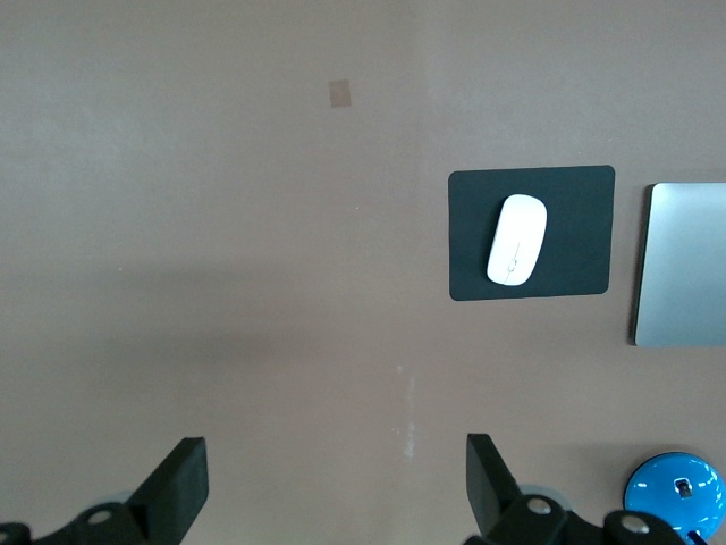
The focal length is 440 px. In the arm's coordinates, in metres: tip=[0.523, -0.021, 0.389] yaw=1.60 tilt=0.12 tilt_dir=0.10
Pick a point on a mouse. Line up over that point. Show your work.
Mouse: pixel (523, 218)
Going straight down, the gripper lands at: (355, 262)
Error right in the picture ≈ 0.203 m
Error up in the picture ≈ 0.051 m
Picture right, in the arm's axes = (cos(yaw), sin(yaw)) = (cos(1.60), sin(1.60)) = (-0.029, 1.000)
Picture up, in the arm's axes = (-sin(yaw), cos(yaw)) = (-1.000, -0.029)
Move = error right · picture right + error up · picture up = 0.203 · (-0.029, 1.000) + 0.051 · (-1.000, -0.029) = (-0.057, 0.202) m
Goal = tip + move = (0.523, -0.021) + (-0.057, 0.202) = (0.466, 0.181) m
Distance to move = √((-0.057)² + 0.202²) = 0.210 m
Lined up before the move (within 0.02 m)? 0.210 ≥ 0.02, so no
